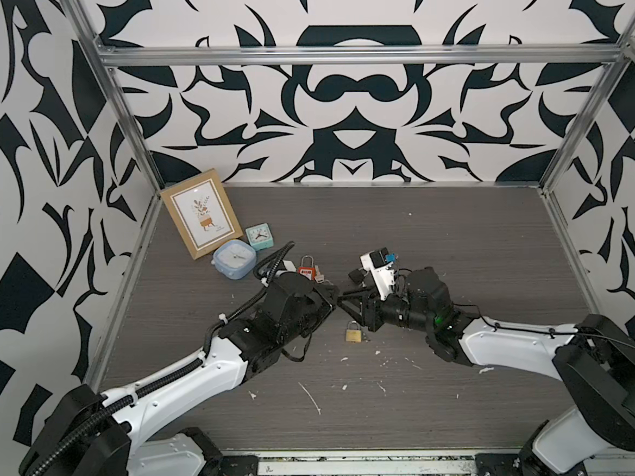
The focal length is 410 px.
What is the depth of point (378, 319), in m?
0.764
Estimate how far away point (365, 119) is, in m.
1.118
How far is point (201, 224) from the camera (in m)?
1.049
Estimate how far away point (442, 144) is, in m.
1.182
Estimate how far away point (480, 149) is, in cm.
119.6
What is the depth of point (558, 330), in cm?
53.2
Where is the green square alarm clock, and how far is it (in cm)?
(260, 236), 109.1 cm
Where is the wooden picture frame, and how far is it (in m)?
(204, 216), 1.048 m
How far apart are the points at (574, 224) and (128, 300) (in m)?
1.234
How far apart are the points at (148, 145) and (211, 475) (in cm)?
87.8
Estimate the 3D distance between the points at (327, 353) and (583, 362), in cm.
54.9
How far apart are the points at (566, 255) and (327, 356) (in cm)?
71.5
